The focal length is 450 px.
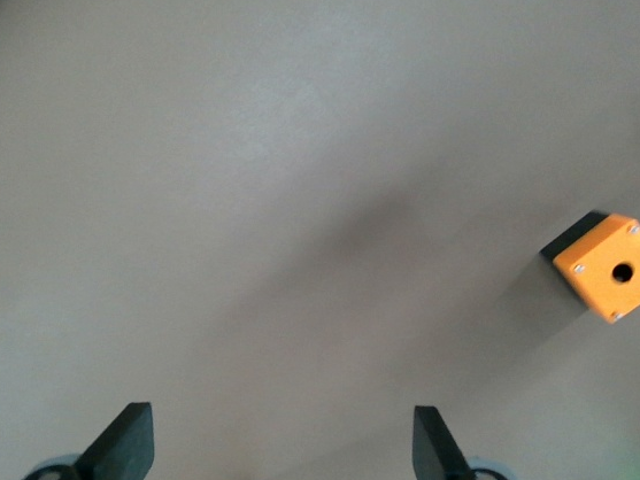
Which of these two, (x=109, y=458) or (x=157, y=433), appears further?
(x=157, y=433)

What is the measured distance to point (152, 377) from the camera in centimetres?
52.0

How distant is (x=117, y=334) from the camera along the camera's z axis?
0.507 metres

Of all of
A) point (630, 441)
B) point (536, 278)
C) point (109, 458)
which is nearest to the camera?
point (109, 458)

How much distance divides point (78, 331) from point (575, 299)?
1.859 feet

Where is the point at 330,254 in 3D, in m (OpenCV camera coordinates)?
(0.011, 0.016, 0.484)

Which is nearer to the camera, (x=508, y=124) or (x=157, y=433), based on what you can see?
(x=508, y=124)

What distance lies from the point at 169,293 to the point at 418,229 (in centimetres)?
28.4

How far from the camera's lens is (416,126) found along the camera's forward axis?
0.453 meters

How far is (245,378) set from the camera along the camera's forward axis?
519 mm

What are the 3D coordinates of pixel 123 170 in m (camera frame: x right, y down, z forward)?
(-0.206, -0.072, 0.464)

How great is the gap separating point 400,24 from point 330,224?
0.206 metres

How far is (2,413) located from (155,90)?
43.8 centimetres

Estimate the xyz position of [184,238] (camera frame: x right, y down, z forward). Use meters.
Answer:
(-0.147, -0.002, 0.481)

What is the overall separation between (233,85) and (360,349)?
0.316m

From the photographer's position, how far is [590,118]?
0.450 metres

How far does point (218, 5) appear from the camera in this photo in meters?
0.429

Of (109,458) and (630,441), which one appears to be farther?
(630,441)

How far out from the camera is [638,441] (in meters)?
0.536

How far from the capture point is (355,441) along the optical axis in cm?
53.8

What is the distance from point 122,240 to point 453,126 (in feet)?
1.212

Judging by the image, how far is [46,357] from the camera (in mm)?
515

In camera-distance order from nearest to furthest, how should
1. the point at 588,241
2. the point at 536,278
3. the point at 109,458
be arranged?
the point at 109,458 < the point at 588,241 < the point at 536,278
